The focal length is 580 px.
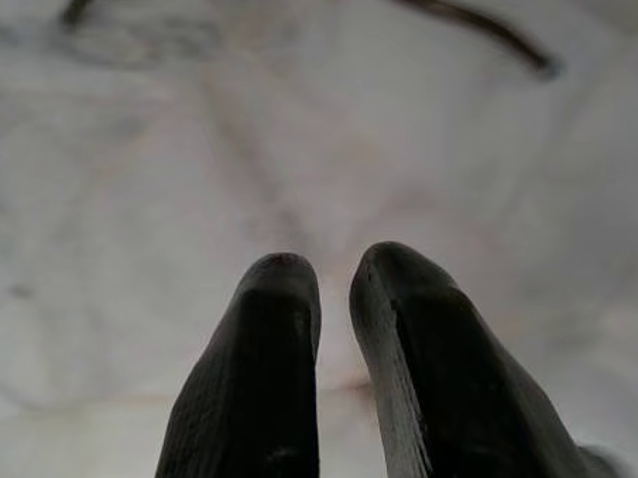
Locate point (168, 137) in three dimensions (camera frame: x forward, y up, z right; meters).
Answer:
(0.796, 0.142, -0.211)

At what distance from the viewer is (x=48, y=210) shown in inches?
31.42

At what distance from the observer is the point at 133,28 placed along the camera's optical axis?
813 mm

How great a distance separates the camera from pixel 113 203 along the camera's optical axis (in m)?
0.79

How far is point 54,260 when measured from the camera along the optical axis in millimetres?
788

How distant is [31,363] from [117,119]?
36.0 cm

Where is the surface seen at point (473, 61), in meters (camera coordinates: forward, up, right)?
(0.795, 0.245, 0.212)

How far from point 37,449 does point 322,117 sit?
0.59 meters

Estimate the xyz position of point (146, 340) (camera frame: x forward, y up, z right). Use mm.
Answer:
(754, -135, -229)

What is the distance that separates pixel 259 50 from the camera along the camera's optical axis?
2.621ft

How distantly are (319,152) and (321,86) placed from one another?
0.10 metres

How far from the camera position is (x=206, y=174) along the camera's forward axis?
784mm

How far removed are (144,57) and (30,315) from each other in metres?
0.40

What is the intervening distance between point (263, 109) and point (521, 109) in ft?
1.15

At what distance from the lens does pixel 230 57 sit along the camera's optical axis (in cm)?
80.0

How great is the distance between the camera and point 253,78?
0.80 meters

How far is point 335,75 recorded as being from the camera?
2.586 feet

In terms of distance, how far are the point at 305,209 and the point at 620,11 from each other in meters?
0.53
